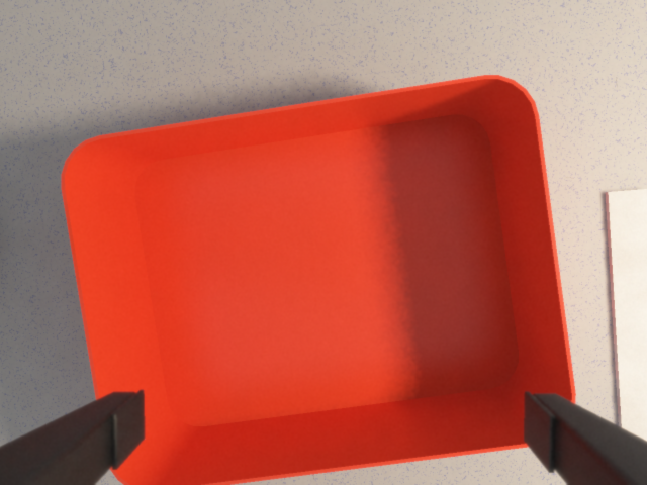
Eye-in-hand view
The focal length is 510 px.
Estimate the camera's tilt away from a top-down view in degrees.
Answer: 4°.
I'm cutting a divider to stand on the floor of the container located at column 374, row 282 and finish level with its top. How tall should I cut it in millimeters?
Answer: 103mm.
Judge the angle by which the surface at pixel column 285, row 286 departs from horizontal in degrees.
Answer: 0°.
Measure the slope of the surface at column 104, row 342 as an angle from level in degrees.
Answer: 90°.
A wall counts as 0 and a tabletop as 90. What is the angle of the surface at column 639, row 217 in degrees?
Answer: 90°.
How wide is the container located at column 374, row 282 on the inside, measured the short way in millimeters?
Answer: 227mm.
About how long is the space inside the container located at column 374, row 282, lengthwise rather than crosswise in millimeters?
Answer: 296mm.
